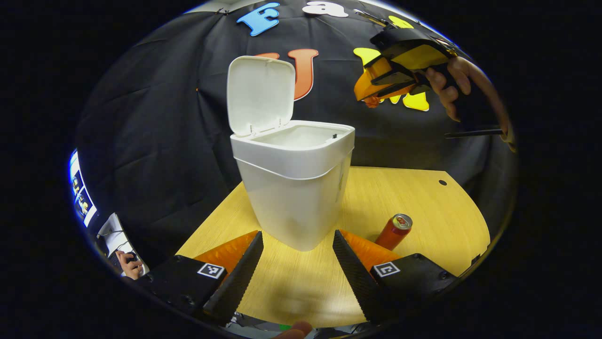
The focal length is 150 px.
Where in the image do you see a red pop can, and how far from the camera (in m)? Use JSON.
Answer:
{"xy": [394, 230], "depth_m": 0.245}

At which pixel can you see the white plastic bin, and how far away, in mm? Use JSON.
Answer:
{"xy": [294, 181], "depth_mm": 204}

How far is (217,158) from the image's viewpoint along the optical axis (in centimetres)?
69.6

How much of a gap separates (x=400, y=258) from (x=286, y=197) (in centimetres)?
18.6

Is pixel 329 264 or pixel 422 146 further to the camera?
pixel 422 146

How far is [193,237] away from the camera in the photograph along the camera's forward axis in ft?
1.041

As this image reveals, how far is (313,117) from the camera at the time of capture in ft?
1.799

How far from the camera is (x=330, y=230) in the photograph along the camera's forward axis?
37.4cm

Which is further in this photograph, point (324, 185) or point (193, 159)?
point (193, 159)

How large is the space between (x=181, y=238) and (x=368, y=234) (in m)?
0.927

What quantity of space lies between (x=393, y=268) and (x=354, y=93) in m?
0.601

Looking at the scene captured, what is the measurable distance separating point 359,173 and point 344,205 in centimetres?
24.2

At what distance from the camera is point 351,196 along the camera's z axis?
1.650ft

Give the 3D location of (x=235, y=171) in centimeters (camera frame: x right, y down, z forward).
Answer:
(-34.5, -1.1, 75.4)

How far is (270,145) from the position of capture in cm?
19.8

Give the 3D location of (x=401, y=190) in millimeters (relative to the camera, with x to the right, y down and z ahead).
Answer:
(410, 78, 504)

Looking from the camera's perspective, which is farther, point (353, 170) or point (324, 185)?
point (353, 170)

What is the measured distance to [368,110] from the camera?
498mm

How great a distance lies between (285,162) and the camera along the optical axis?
19.3cm
